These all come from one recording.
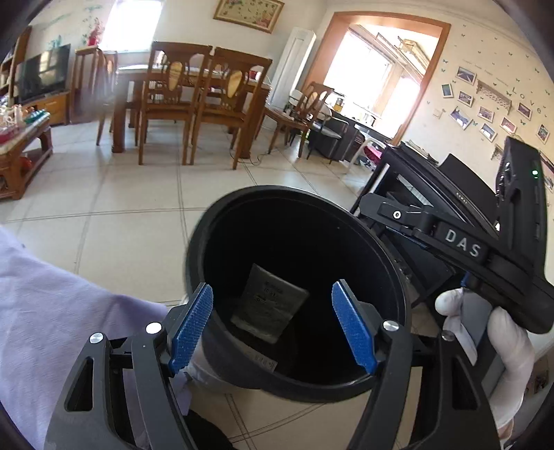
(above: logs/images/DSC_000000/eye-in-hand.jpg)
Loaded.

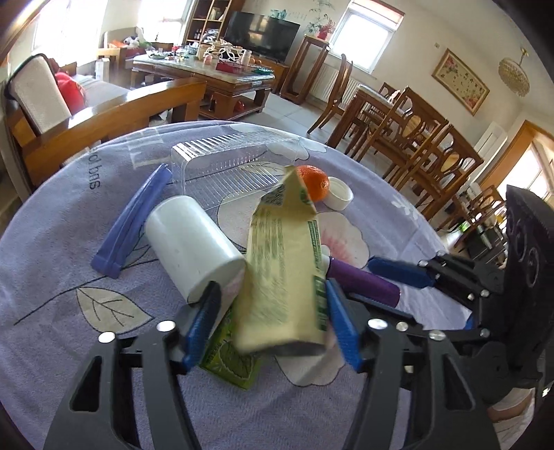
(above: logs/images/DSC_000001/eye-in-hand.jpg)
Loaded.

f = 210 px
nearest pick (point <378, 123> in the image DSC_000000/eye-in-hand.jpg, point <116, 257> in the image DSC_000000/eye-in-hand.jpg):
point <116, 257> in the image DSC_000000/eye-in-hand.jpg
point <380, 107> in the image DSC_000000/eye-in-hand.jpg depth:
3751 millimeters
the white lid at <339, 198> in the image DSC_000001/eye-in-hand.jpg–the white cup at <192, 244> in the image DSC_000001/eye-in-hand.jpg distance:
165 millimeters
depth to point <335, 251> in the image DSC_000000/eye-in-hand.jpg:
359 millimeters
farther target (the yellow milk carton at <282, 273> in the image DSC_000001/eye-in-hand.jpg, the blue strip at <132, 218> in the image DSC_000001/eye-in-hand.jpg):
the blue strip
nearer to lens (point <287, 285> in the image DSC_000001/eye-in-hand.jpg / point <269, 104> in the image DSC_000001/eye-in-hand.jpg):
point <287, 285> in the image DSC_000001/eye-in-hand.jpg
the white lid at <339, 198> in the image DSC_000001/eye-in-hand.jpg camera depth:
215 millimeters
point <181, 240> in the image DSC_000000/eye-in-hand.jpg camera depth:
1103 millimeters
